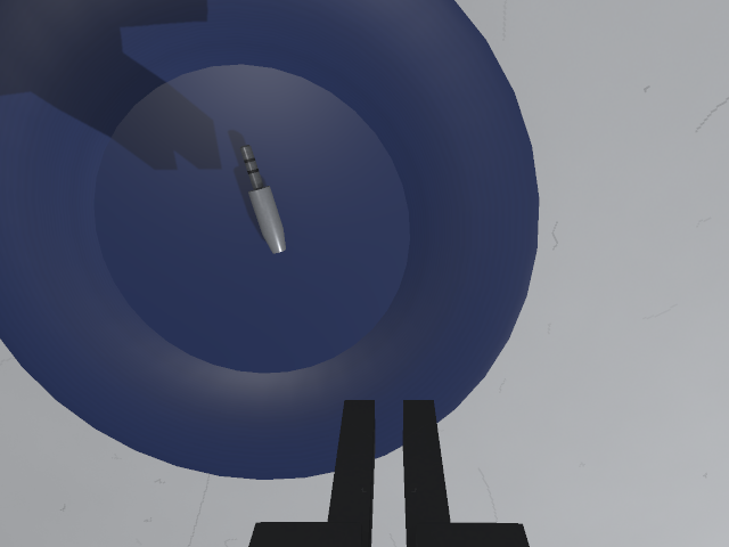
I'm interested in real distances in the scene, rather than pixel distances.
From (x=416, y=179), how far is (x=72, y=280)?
123 millimetres

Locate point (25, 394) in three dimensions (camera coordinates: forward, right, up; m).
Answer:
(0.192, -0.134, -0.048)

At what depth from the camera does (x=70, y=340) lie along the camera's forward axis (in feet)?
0.557

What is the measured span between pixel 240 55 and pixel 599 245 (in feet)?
0.443

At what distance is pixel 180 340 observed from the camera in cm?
17.6

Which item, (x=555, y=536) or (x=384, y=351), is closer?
(x=384, y=351)

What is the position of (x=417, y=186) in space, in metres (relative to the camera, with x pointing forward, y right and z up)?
(0.152, 0.018, 0.029)

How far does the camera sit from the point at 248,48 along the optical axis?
142mm

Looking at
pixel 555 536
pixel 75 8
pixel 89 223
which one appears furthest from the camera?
pixel 555 536

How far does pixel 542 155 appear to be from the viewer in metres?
0.153

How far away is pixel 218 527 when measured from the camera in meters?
0.210

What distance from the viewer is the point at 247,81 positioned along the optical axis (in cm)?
14.7

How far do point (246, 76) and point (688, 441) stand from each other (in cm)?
21.8

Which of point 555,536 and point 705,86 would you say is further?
point 555,536

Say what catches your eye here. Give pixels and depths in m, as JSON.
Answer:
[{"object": "plug", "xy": [263, 204], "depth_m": 0.151}, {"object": "plate", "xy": [173, 244], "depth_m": 0.164}]

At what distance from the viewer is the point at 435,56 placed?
13.4cm

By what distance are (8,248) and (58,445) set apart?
0.292 ft

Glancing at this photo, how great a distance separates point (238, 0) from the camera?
13.4cm
